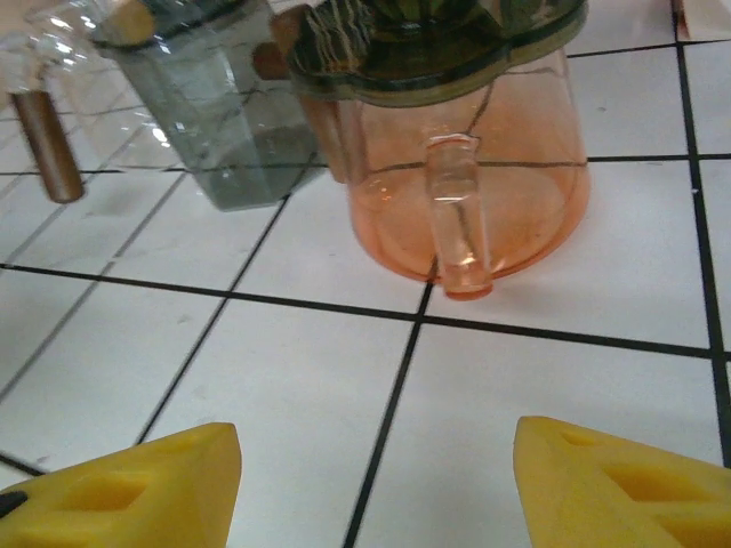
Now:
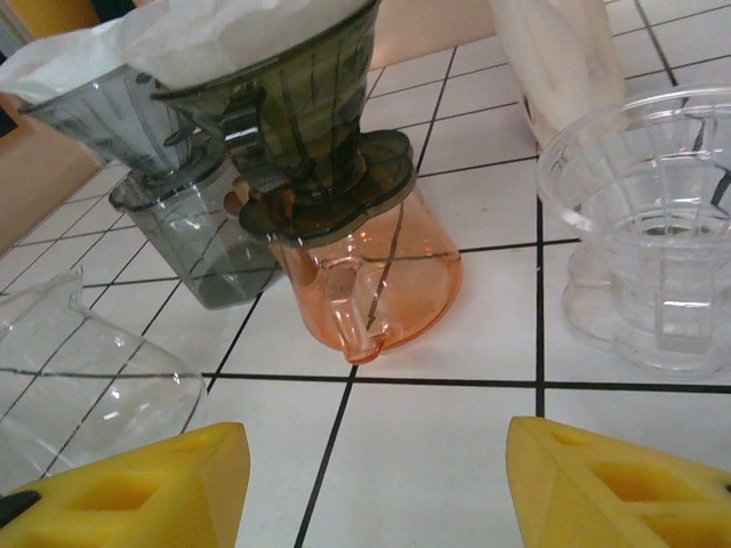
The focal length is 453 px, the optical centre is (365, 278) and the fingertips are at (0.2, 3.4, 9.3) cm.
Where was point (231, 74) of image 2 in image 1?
out of view
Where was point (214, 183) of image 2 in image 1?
[242, 23]
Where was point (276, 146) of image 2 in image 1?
out of view
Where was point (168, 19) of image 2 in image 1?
out of view
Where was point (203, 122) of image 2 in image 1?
out of view
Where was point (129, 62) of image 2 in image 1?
out of view
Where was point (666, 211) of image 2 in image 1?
out of view
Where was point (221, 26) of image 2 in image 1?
out of view
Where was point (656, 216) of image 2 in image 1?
out of view
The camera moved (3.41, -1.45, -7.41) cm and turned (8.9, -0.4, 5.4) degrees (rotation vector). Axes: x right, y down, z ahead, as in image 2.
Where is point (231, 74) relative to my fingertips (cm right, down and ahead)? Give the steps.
Match in image 1: out of view, so can't triangulate
Depth: about 15.0 cm
Right of the camera = (x - centre x) * depth / focal length = (231 - 365) * 15.0 / 453 = -4.4 cm
Down from the camera = (y - centre y) * depth / focal length = (74 - 278) * 15.0 / 453 = -6.8 cm
Offset = (right, down, depth) - fingertips = (-4.4, -6.8, 15.0) - (0.2, 3.4, 9.3) = (-4.6, -10.2, 5.7) cm
Is that point where the fingertips would close? no
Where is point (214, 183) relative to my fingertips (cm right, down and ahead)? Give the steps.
Match in image 1: (242, 23)
Lens distortion: small
With the camera's turn undone = (242, 23) rotated by (-8.9, 0.4, -5.4) degrees = (235, 120)
Parallax in y = 120 - 183 = -63 px
Pixels from centre = 120 - 278 = -158 px
Depth = (focal length * move down - pixels from centre * move ahead) / parallax = (453 * (-1.45) - (-158) * (-7.41)) / (-63) = (-656.85 - 1170.78) / (-63) = -1827.63 / (-63) = 29.0 cm
Right of the camera = (x - centre x) * depth / focal length = (214 - 365) * 29.0 / 453 = -9.7 cm
Down from the camera = (y - centre y) * depth / focal length = (183 - 278) * 29.0 / 453 = -6.1 cm
Offset = (right, down, depth) - fingertips = (-9.7, -6.1, 29.0) - (0.2, 3.4, 9.3) = (-9.9, -9.5, 19.7) cm
Is that point where the fingertips would close? no
